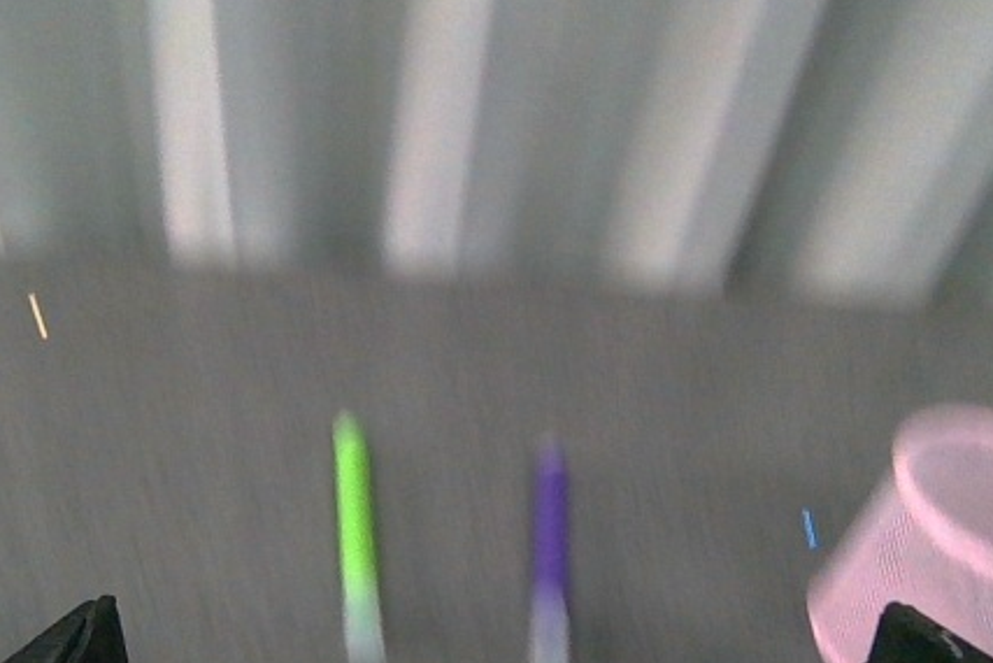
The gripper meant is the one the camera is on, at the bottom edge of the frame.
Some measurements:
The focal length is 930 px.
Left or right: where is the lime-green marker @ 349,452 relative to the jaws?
left
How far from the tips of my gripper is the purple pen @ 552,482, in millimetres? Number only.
379
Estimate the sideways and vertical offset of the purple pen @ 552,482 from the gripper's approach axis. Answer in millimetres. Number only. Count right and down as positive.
68, 185
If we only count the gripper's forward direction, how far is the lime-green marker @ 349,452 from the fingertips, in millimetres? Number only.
326
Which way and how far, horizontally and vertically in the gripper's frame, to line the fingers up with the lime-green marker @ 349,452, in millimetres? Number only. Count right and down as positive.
-35, 168
